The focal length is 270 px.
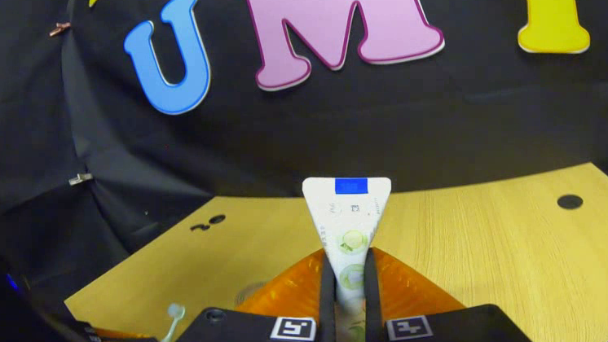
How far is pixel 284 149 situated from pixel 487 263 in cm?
48.5

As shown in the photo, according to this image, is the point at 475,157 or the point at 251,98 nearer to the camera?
the point at 475,157

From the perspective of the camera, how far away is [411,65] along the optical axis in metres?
0.380

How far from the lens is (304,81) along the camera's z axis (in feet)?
1.531

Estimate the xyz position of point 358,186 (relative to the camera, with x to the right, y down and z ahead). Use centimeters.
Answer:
(3.3, 1.1, 16.0)

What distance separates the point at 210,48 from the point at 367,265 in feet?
1.829

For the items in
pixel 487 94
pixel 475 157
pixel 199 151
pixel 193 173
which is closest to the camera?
pixel 487 94

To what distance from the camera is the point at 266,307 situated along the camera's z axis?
0.306 ft

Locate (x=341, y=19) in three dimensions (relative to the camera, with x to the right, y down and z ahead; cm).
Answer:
(5.5, -28.7, 36.9)

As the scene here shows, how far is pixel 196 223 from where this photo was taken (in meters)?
0.729

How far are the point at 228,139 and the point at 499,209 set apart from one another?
2.049 ft

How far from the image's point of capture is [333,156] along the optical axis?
0.566 m

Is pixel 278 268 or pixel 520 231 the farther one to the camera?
pixel 278 268

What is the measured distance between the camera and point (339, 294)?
0.385 feet

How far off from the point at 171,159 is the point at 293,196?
41.6 centimetres

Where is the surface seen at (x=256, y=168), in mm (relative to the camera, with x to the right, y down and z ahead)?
(-125, -6, 680)

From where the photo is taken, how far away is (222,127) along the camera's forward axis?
61.6cm

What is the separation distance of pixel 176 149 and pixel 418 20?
0.731 meters

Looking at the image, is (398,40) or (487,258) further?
(398,40)

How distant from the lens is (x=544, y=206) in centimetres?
31.7

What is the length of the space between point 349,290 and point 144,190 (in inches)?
37.99

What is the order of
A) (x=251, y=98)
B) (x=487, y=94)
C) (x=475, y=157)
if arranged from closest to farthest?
1. (x=487, y=94)
2. (x=475, y=157)
3. (x=251, y=98)

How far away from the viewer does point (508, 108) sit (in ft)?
1.166
